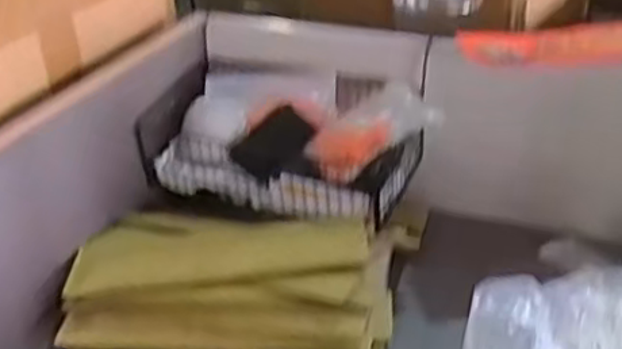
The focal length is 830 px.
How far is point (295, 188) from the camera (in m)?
0.830
